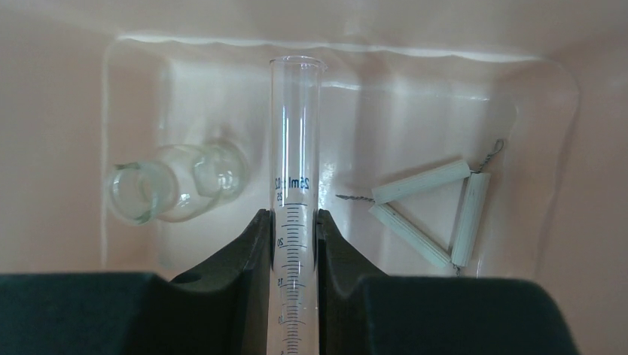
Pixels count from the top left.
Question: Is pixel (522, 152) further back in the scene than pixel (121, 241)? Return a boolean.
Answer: false

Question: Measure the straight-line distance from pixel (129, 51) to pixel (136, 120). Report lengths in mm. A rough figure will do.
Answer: 46

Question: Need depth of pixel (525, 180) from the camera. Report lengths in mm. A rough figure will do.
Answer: 172

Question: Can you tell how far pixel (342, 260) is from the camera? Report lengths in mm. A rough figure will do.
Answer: 87

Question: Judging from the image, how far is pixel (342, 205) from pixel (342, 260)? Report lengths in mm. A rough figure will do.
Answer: 125

